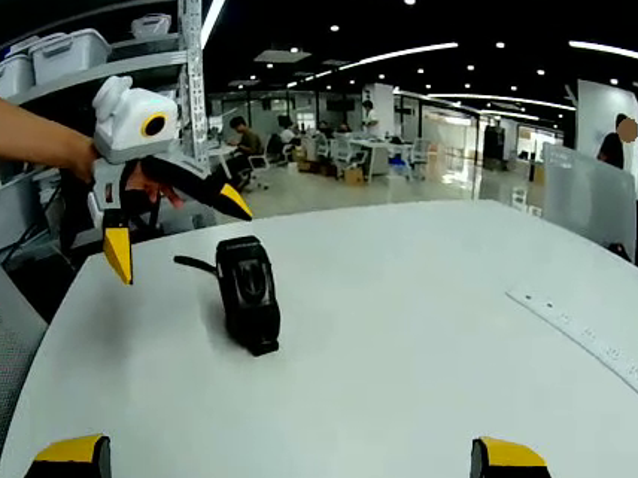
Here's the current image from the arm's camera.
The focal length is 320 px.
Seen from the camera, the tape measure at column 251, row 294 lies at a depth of 26.0 centimeters.
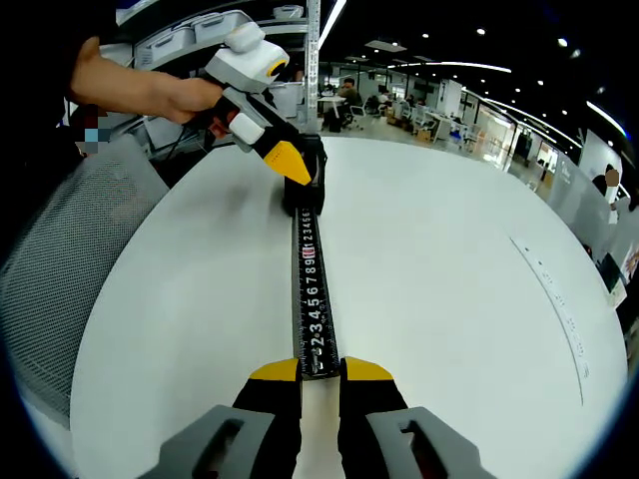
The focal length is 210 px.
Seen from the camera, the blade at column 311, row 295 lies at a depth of 14.5 centimeters.
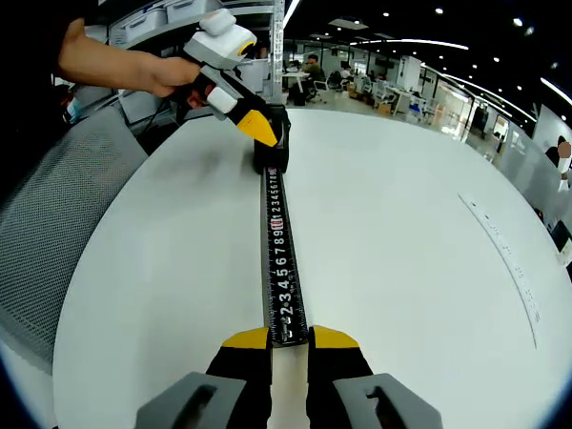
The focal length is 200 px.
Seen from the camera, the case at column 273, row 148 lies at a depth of 24.1 centimeters.
